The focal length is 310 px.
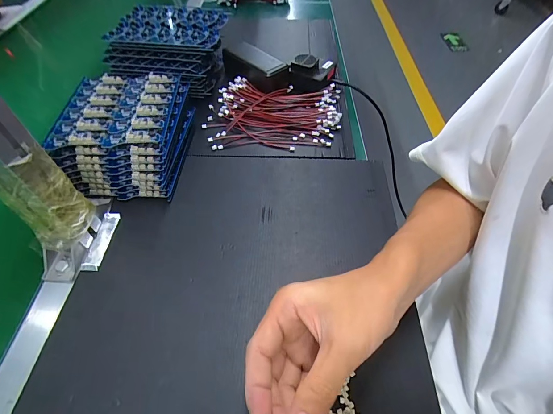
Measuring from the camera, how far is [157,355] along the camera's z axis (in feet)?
0.943

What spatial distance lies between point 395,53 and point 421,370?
7.215ft

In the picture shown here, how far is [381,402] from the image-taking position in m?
0.257

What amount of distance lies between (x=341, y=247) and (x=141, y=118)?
0.950ft

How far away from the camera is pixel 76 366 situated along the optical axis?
282 millimetres

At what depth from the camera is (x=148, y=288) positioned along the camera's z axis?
32.5 cm

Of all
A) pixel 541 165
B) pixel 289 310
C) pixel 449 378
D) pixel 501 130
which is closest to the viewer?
pixel 289 310

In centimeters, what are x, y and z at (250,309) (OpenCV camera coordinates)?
(-2.7, 10.5, 31.5)

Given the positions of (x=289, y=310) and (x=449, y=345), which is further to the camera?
(x=449, y=345)

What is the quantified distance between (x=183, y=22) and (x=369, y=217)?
0.422 m

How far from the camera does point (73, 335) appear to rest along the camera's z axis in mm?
298

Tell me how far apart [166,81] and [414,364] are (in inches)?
17.56

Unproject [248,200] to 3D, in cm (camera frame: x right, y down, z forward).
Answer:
(-3.7, -0.8, 40.5)

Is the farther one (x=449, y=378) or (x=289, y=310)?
(x=449, y=378)

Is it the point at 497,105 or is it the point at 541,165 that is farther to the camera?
the point at 497,105

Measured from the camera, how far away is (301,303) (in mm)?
203

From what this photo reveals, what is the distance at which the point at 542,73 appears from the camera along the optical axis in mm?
231

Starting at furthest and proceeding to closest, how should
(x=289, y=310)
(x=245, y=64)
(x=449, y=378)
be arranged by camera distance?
(x=245, y=64) > (x=449, y=378) > (x=289, y=310)

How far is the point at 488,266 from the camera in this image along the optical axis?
0.292 metres

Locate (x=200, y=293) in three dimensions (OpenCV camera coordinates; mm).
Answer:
(-80, 92, 326)

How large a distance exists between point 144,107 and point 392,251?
34.0 cm

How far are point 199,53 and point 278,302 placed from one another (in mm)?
411

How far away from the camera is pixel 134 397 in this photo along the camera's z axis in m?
0.267
